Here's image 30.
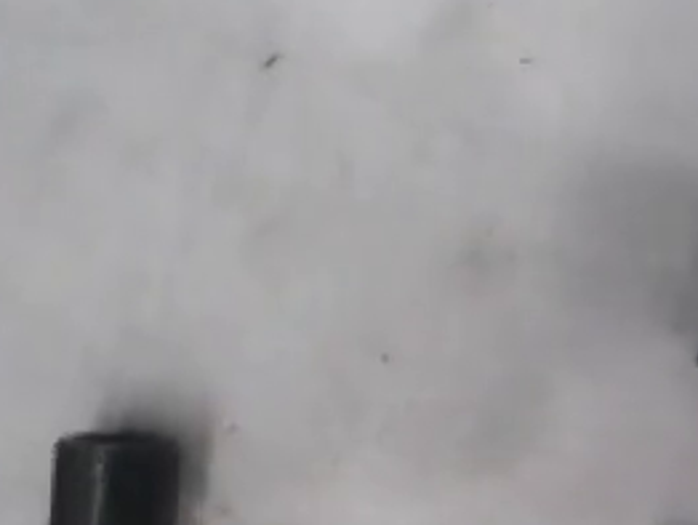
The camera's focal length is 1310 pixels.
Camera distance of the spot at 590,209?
around 7.8 in

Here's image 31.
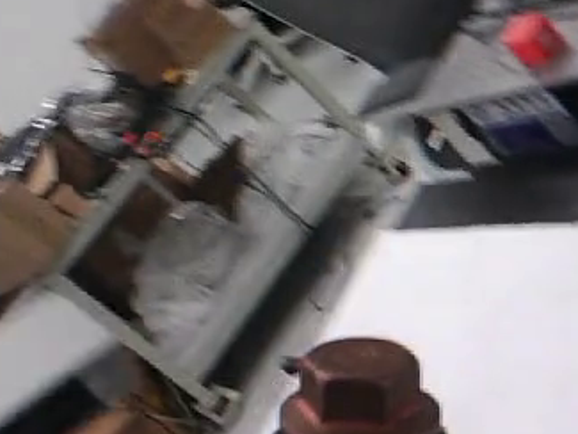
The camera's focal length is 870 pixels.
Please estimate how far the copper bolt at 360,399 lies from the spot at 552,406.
around 19.8 in

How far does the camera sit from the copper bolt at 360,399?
around 3.9 in

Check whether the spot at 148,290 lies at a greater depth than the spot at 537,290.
yep

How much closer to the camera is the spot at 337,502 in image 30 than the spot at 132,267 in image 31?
88.9 in

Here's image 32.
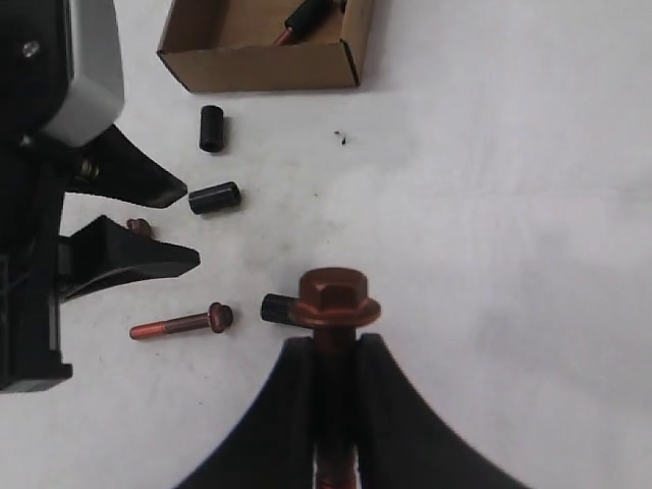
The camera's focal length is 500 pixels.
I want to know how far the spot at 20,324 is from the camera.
around 6.4 in

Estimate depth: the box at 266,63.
around 14.7 in

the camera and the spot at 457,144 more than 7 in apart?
yep

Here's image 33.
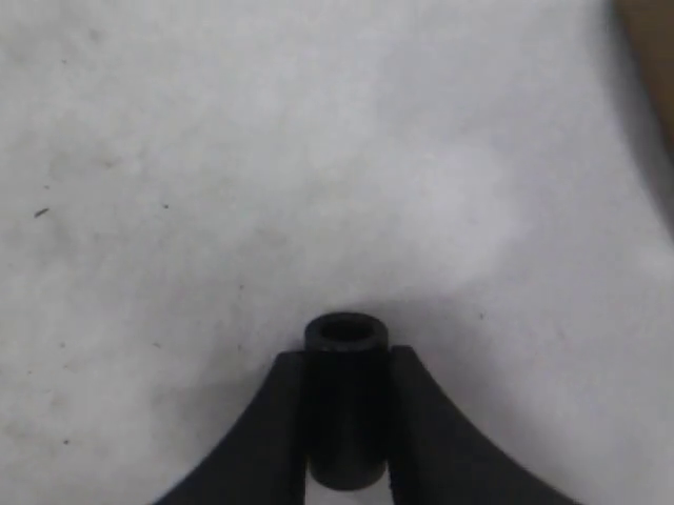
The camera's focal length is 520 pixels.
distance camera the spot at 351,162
around 4.7 in

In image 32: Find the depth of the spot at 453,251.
around 12.6 in

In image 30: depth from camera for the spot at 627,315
around 7.8 in

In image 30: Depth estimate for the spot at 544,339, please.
around 7.9 in

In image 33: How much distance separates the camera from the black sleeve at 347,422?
around 4.0 in

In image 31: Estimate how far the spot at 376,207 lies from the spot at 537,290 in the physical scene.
around 67.1 in

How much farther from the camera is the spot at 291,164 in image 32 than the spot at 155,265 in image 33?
9.9 in

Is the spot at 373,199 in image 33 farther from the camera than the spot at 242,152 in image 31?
nope

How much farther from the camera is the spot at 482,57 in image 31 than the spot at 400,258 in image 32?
20.8 in

